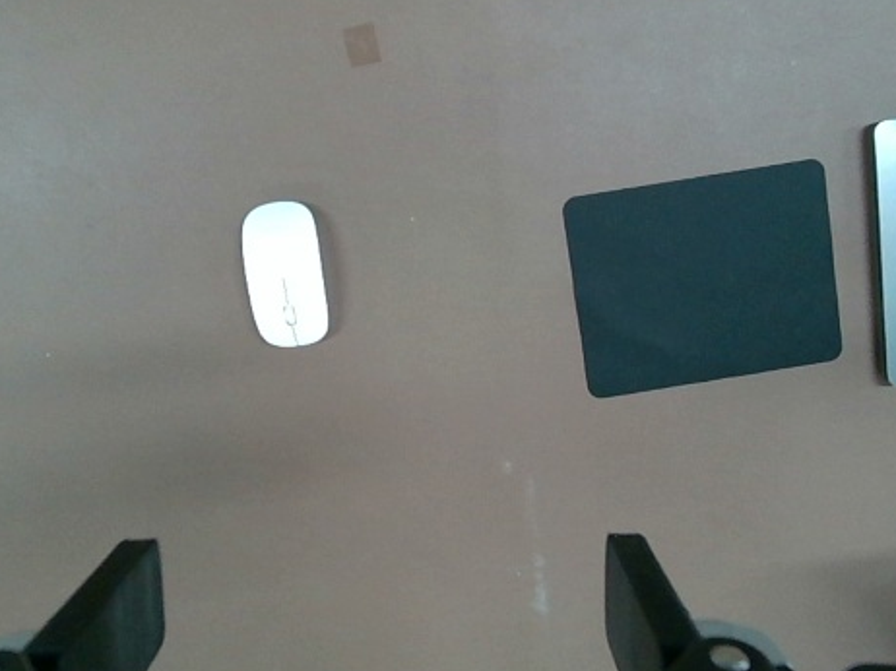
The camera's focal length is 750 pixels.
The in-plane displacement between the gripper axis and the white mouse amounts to 0.106 metres to the left and 0.021 metres up.
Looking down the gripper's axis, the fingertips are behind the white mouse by 0.415 metres.
